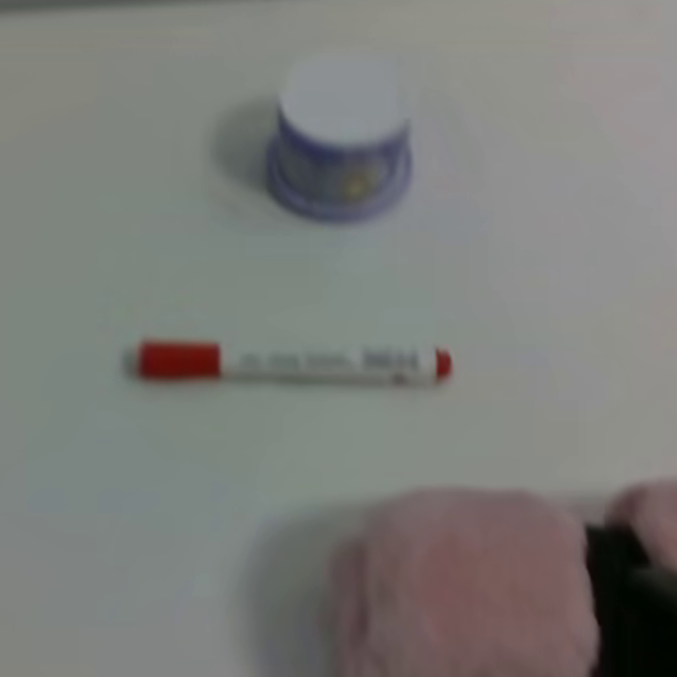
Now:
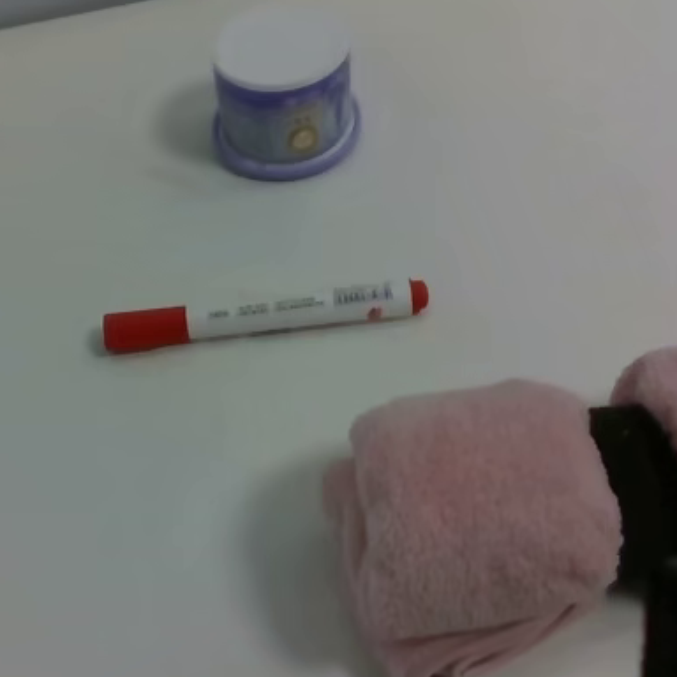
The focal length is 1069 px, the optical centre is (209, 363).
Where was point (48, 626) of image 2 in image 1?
[66, 650]
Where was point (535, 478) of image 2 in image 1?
[528, 602]
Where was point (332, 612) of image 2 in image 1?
[324, 673]
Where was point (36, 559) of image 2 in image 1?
[59, 582]
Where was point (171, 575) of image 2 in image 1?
[182, 616]
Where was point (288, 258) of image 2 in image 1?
[323, 304]
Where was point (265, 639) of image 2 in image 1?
out of view
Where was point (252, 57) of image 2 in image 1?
[317, 104]
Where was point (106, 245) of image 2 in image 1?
[151, 264]
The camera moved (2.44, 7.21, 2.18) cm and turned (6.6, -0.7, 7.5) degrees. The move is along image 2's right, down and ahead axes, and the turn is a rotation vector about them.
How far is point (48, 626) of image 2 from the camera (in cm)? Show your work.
Match in image 1: (66, 650)
Lens distortion: small
Without the rotation = (66, 650) rotated by (-6.6, 0.7, -7.5) degrees = (122, 802)
Parallax in y = 802 − 626 = 176 px
Pixels from centre = 802 − 363 = 439 px
Depth = (focal length × move down − pixels from centre × move ahead) / parallax = (1069 × 7.21 − 439 × 2.18) / 176 = (7707.49 − 957.02) / 176 = 6750.47 / 176 = 38.4 cm
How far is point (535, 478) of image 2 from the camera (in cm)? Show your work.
Match in image 1: (528, 602)
Lens distortion: small
Without the rotation = (528, 602) rotated by (-6.6, 0.7, -7.5) degrees = (590, 689)
Parallax in y = 689 − 478 = 211 px
Pixels from centre = 689 − 363 = 326 px
Depth = (focal length × move down − pixels from centre × move ahead) / parallax = (1069 × 7.21 − 326 × 2.18) / 211 = (7707.49 − 710.68) / 211 = 6996.81 / 211 = 33.2 cm
